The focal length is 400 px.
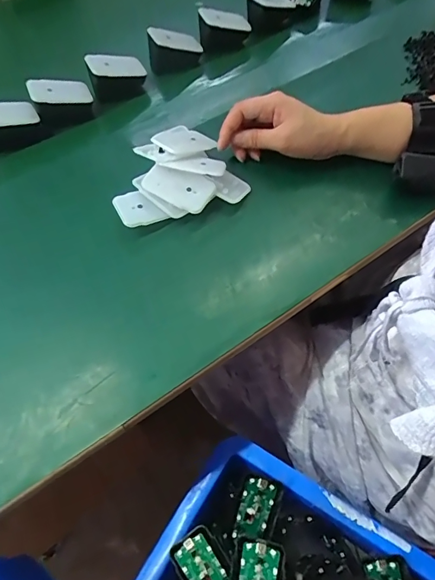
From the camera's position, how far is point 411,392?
358 millimetres

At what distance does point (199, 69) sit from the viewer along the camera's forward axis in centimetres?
51.9

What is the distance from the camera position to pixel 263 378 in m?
0.474

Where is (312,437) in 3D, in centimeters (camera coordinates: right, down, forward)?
(10.6, 16.3, 44.2)

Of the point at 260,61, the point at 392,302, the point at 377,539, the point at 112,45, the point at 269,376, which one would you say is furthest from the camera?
the point at 112,45

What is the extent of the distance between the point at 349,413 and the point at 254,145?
29.6 cm

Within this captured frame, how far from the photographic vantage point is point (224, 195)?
1.327 feet

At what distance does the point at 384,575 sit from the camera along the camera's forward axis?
356 millimetres

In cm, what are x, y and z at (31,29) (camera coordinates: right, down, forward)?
(-26.9, -37.8, 57.7)

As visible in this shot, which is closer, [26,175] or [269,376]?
[26,175]

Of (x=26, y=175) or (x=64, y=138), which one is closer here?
(x=26, y=175)

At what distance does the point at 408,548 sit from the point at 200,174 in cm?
40.5

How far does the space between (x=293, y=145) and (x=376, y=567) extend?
0.401m

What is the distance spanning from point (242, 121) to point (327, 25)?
0.299m

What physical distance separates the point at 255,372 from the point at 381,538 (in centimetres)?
20.2

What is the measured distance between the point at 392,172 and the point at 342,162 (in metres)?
0.052

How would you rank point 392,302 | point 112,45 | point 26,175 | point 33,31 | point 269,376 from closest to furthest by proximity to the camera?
point 392,302 < point 26,175 < point 269,376 < point 33,31 < point 112,45

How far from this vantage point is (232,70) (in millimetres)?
515

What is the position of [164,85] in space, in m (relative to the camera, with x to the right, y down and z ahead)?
(-0.067, -0.257, 0.500)

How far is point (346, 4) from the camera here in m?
0.583

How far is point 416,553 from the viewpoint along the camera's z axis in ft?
1.202

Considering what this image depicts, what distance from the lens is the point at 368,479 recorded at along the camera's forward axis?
40.7 centimetres

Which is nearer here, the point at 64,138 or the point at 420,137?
the point at 420,137
